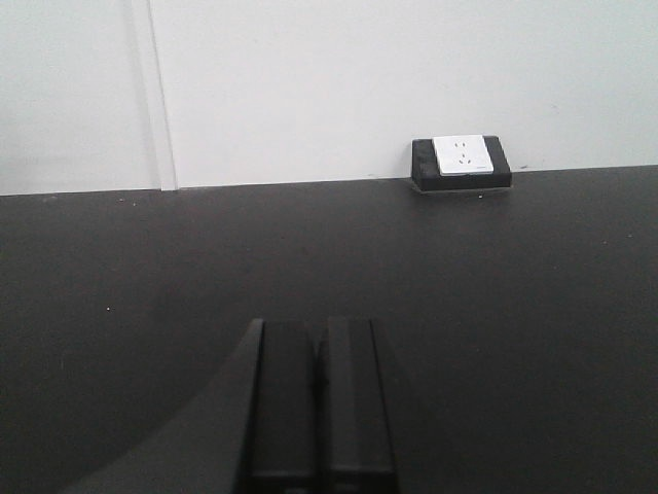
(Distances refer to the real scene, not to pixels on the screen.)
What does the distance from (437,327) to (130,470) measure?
1.333ft

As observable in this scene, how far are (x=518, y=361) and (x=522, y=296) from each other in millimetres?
109

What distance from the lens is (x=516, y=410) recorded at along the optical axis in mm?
350

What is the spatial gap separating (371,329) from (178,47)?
0.772m

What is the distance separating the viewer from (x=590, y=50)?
0.836 metres

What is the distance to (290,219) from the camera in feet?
2.360

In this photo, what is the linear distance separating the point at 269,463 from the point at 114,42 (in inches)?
32.43

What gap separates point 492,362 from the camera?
1.309ft

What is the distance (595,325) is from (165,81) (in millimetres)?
677

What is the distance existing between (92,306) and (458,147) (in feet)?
2.000

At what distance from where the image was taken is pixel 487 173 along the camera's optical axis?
816 millimetres

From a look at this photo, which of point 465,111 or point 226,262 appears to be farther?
point 465,111

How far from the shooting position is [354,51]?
81.0cm

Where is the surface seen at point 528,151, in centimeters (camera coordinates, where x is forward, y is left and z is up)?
(89.9, -37.0, 13.0)

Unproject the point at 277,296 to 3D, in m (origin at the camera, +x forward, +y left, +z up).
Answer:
(0.511, 0.042, -0.071)

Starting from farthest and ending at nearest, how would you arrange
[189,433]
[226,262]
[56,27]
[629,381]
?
1. [56,27]
2. [226,262]
3. [629,381]
4. [189,433]

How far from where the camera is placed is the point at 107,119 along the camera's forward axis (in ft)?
2.681

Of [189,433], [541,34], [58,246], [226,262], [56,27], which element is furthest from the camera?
[541,34]

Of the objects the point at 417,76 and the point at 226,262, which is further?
the point at 417,76

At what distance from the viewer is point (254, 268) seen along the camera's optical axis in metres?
0.576

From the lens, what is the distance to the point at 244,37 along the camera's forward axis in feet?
2.586

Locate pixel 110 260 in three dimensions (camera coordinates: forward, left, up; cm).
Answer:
(60.8, 24.7, -4.1)

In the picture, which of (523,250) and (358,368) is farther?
(523,250)
